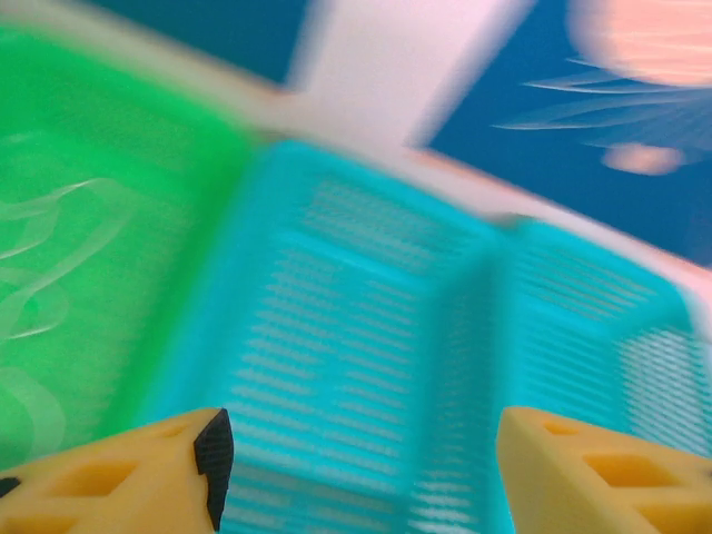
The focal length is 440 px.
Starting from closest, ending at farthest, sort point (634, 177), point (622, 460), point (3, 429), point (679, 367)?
point (622, 460) → point (3, 429) → point (634, 177) → point (679, 367)

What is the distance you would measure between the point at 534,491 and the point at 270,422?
1.088 feet

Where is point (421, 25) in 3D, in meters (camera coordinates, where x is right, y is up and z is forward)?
(0.048, 0.180, 0.325)

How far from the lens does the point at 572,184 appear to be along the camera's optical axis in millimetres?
436

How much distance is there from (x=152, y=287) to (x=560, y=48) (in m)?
0.387

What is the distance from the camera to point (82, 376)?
1.114ft

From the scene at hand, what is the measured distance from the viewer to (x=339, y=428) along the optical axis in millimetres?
396

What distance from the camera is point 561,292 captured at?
54.3 centimetres

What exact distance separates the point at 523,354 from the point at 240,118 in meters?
0.345

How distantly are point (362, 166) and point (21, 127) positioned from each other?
313mm

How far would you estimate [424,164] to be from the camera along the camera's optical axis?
443 millimetres

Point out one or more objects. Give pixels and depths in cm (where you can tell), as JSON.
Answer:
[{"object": "green basket", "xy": [135, 167], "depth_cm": 42.7}, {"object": "whitish cable", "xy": [66, 264]}]

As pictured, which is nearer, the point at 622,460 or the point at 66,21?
the point at 622,460

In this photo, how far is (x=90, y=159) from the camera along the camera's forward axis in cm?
41.7

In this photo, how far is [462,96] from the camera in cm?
37.1

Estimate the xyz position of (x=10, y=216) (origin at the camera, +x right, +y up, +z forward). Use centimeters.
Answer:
(-29.5, 4.3, 36.9)

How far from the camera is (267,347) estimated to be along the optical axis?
40.3cm

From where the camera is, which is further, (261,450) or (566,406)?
(566,406)
